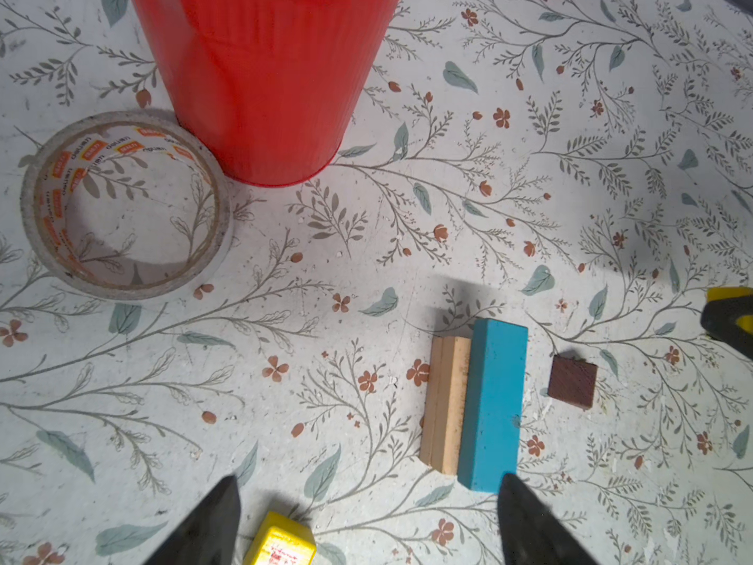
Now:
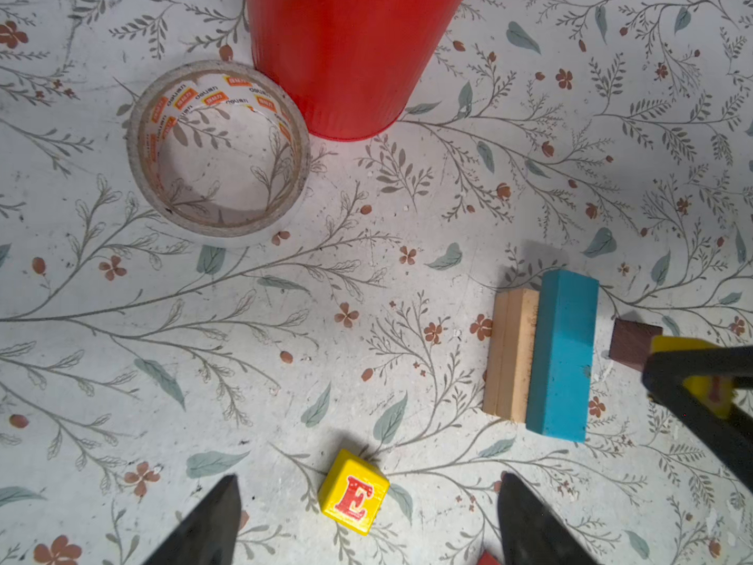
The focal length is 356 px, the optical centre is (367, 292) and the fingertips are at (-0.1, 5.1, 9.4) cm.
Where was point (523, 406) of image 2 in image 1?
[454, 458]
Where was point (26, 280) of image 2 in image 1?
out of view
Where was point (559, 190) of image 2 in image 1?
[497, 229]
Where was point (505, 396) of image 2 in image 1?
[438, 447]
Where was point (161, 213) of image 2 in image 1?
[61, 276]
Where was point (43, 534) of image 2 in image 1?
out of view
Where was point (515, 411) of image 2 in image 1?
[446, 464]
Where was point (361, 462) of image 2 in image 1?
[290, 523]
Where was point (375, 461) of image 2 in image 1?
[306, 520]
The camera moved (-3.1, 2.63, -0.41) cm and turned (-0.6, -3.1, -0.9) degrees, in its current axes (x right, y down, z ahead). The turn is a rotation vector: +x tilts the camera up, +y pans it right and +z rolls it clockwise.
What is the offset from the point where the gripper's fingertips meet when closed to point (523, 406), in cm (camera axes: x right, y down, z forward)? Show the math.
Same point in image 1: (454, 458)
Lens distortion: small
Without the rotation = (454, 458) rotated by (0.6, 3.1, 0.9) degrees = (472, 457)
Shift in x = 472 − 523 = -51 px
Pixels from centre = 472 − 367 = 105 px
Depth = (focal length × move right − pixels from centre × move ahead) / shift = (356 × (-3.1) − 105 × (-0.41)) / (-51) = (-1103.6 − (-43.05)) / (-51) = -1060.55 / (-51) = 20.8 cm
Right of the camera ≈ 9.1 cm
Down from the camera ≈ 6.2 cm
From the fingertips = (right, down, depth) − fingertips = (9.1, 6.2, 20.8) − (-0.1, 5.1, 9.4) = (9.2, 1.1, 11.4) cm
Is that point where the fingertips would close? no
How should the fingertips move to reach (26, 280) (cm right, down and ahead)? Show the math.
Same point in image 1: out of view, so can't triangulate
Estimated depth ≈ 17.9 cm
Right of the camera ≈ -17.3 cm
Down from the camera ≈ -0.6 cm
From the fingertips = (right, down, depth) − fingertips = (-17.3, -0.6, 17.9) − (-0.1, 5.1, 9.4) = (-17.2, -5.7, 8.5) cm
Is that point where the fingertips would close? no
